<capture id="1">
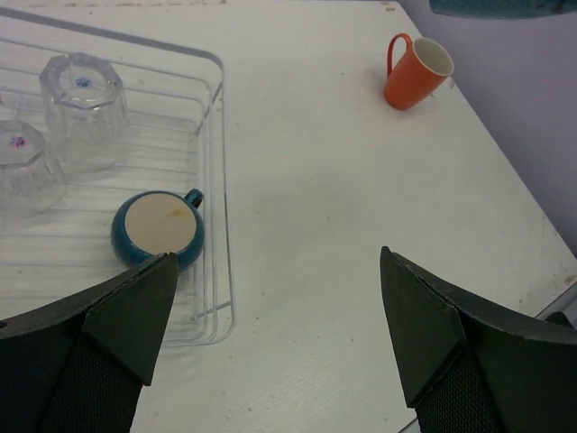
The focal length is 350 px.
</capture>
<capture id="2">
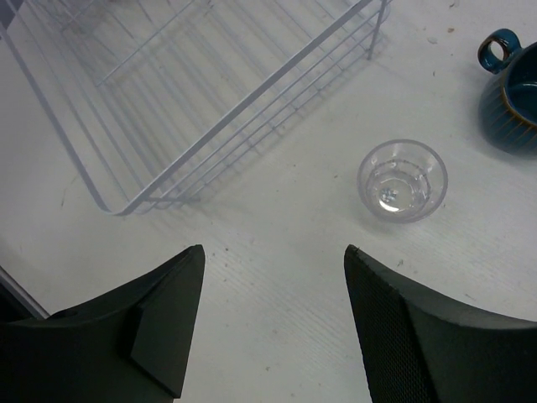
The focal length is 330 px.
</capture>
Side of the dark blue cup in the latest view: right.
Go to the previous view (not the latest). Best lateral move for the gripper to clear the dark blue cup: right.
